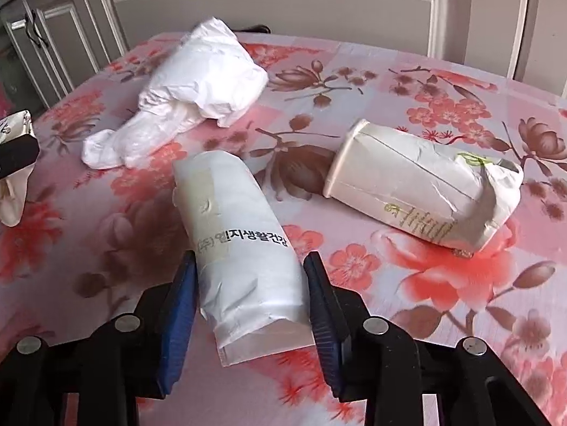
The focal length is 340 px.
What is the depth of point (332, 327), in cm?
7.6
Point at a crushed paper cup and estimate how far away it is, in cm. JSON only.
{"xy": [423, 191], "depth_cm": 13.8}
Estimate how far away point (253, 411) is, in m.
0.114
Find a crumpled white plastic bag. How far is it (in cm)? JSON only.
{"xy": [190, 93], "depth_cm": 22.1}
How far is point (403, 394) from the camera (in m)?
0.051
